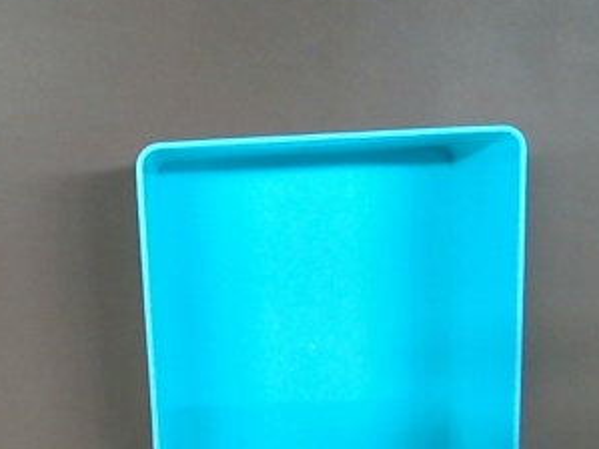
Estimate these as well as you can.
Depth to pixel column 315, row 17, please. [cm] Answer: 57.9 cm
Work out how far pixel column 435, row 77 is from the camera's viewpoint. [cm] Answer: 59.7 cm
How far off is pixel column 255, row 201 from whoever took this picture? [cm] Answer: 58.6 cm
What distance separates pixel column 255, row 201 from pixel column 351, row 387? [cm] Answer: 16.4 cm
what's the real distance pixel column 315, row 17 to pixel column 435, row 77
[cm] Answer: 9.8 cm
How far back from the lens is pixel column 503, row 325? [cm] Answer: 53.7 cm
